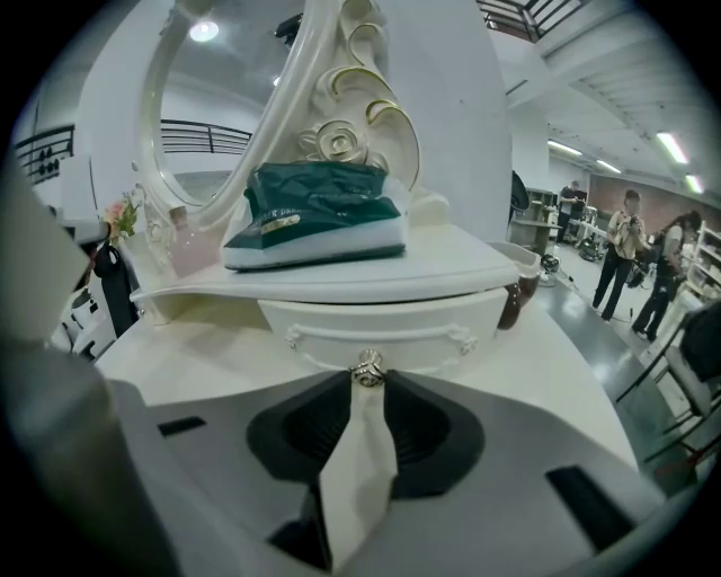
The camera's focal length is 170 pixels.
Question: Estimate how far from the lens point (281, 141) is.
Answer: Approximately 154 millimetres

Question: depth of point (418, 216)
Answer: Approximately 188 millimetres

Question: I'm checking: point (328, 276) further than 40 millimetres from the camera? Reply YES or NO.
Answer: YES

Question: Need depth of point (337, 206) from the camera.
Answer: Approximately 109 millimetres

